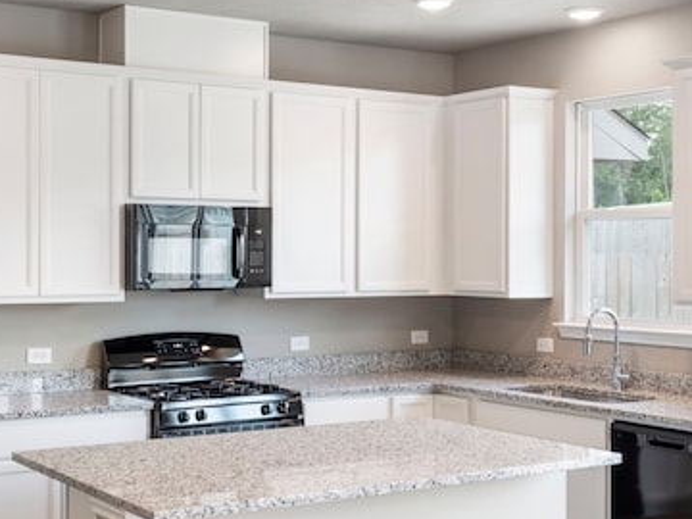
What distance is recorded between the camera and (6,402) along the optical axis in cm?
479

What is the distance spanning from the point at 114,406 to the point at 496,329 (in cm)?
235

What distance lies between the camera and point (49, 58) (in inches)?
204

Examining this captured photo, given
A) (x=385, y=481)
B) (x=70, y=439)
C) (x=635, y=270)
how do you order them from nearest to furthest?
(x=385, y=481)
(x=70, y=439)
(x=635, y=270)

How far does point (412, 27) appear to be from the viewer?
571 centimetres

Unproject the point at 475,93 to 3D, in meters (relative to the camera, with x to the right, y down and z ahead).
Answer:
(0.66, -0.85, 5.84)

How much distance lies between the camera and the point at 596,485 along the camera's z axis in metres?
4.81

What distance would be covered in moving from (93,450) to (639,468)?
2.29 metres

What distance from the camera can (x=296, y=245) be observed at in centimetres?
561

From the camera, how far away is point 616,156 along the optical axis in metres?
5.64

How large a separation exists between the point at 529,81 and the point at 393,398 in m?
1.81

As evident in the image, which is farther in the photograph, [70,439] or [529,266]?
[529,266]

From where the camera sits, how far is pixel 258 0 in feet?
16.6

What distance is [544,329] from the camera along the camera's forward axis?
5910mm

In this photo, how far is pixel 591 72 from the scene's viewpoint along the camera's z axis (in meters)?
5.63

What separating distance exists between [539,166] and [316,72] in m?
1.27

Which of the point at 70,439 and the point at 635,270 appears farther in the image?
the point at 635,270

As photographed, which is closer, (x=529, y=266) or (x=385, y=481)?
(x=385, y=481)

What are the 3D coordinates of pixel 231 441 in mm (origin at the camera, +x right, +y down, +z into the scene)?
(-361, 574, 3605)

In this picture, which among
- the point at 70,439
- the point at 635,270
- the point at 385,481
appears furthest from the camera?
the point at 635,270

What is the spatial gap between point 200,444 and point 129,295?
203cm

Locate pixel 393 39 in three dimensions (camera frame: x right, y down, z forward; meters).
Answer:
(0.25, -1.16, 6.03)

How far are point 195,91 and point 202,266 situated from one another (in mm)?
803
